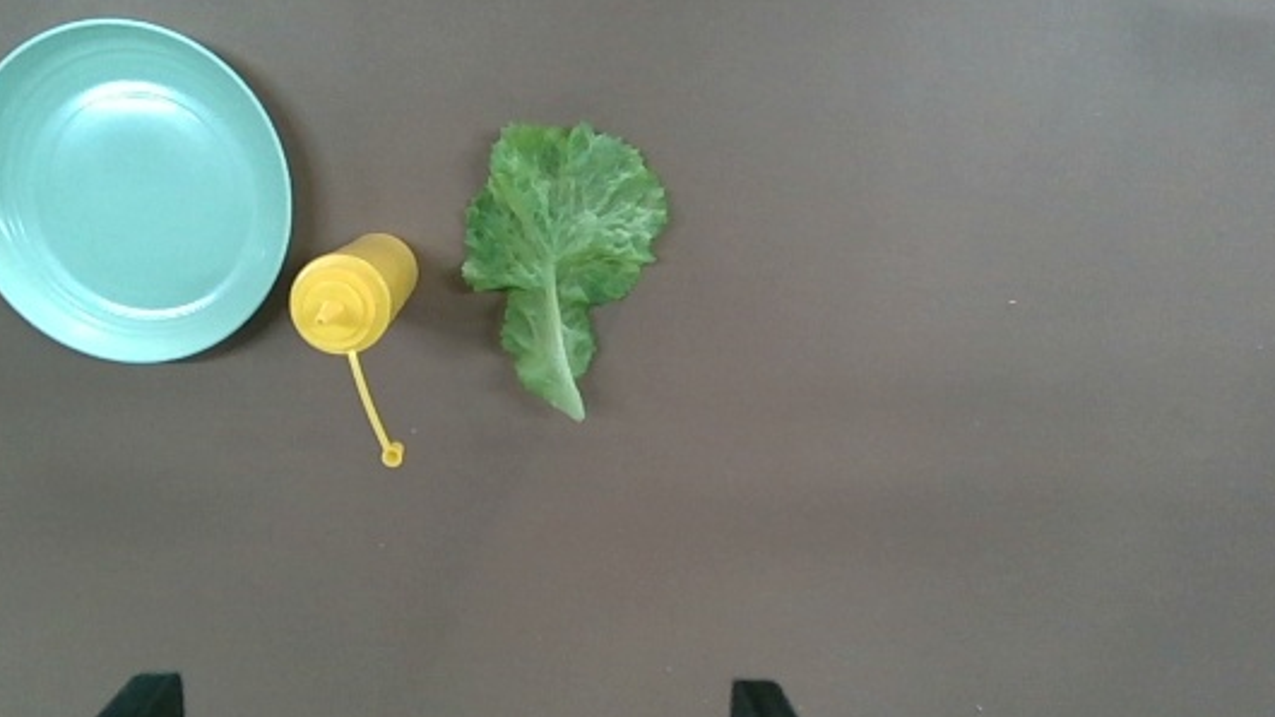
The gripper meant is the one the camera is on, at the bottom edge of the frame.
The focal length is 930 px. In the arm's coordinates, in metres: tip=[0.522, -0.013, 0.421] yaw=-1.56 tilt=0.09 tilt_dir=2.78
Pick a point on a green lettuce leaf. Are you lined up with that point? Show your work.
Green lettuce leaf: pixel (566, 215)
Where the gripper would land: (525, 327)
Gap right in the picture ≈ 0.026 m
Gap up in the picture ≈ 0.066 m
Picture right, in the arm's axes = (cos(yaw), sin(yaw)) = (cos(-1.56), sin(-1.56)) = (0.011, -1.000)
Picture up, in the arm's axes = (-sin(yaw), cos(yaw)) = (1.000, 0.011)
Move = gap right * picture right + gap up * picture up = 0.026 * (0.011, -1.000) + 0.066 * (1.000, 0.011) = (0.066, -0.025) m
Goal = tip + move = (0.522, -0.013) + (0.066, -0.025) = (0.588, -0.038) m
Length of the move = sqrt(0.066^2 + (-0.025)^2) = 0.071 m
Lined up (within 0.02 m)? 0.071 >= 0.02, so no
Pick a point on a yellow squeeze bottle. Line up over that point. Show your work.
Yellow squeeze bottle: pixel (347, 292)
Where the gripper would land: (525, 327)
Gap right in the picture ≈ -0.077 m
Gap up in the picture ≈ 0.039 m
Picture right, in the arm's axes = (cos(yaw), sin(yaw)) = (cos(-1.56), sin(-1.56)) = (0.011, -1.000)
Picture up, in the arm's axes = (-sin(yaw), cos(yaw)) = (1.000, 0.011)
Move = gap right * picture right + gap up * picture up = -0.077 * (0.011, -1.000) + 0.039 * (1.000, 0.011) = (0.038, 0.077) m
Goal = tip + move = (0.522, -0.013) + (0.038, 0.077) = (0.560, 0.064) m
Length of the move = sqrt(0.038^2 + 0.077^2) = 0.086 m
Already lined up (within 0.02 m)? 0.086 >= 0.02, so no
